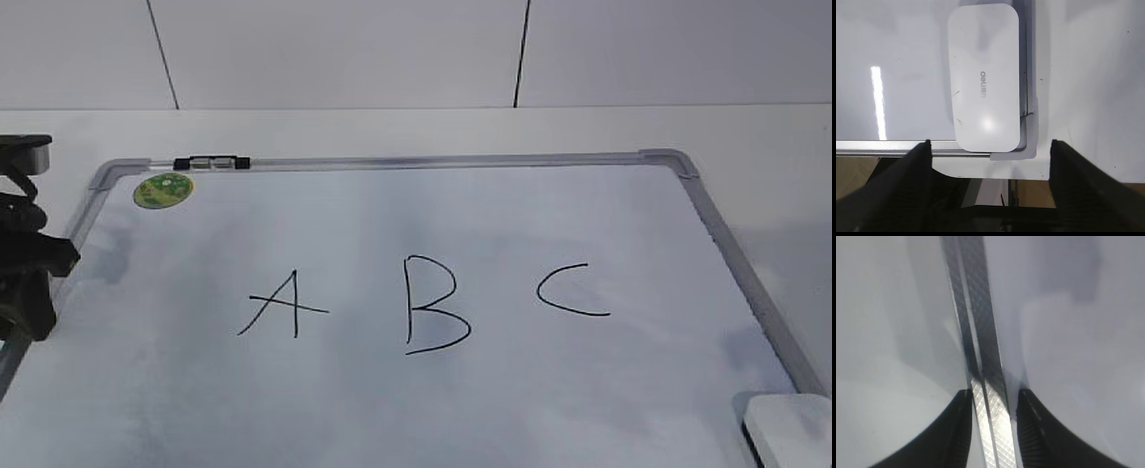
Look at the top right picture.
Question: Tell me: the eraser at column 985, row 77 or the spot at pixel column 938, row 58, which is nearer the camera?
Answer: the eraser at column 985, row 77

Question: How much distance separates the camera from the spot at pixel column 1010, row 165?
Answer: 264 millimetres

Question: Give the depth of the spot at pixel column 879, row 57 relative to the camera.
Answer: 247 millimetres

